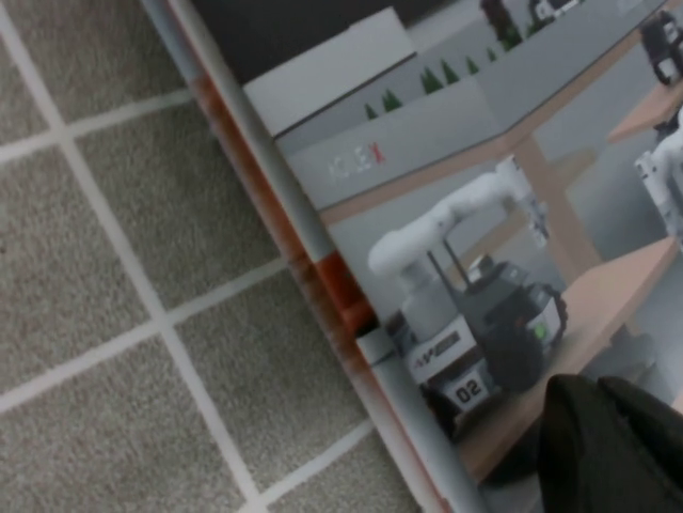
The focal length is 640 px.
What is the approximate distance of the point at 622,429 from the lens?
0.298ft

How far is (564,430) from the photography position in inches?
3.86

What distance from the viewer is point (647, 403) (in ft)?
0.326

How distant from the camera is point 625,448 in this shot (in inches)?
3.38

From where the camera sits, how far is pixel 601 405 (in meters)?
0.098

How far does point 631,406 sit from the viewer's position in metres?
0.097

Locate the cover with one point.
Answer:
(480, 192)
